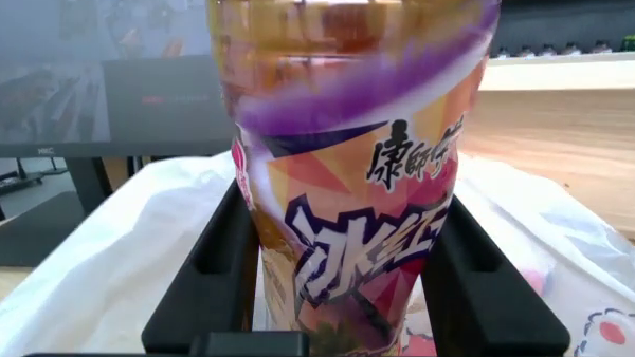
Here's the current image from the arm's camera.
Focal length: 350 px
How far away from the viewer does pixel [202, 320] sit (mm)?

67mm

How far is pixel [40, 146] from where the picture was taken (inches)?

14.8in

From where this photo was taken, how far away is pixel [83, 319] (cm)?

11.0cm

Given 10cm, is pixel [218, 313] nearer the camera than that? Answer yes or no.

yes

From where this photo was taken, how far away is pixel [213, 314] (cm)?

6.8cm

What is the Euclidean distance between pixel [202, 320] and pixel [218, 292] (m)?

0.008m

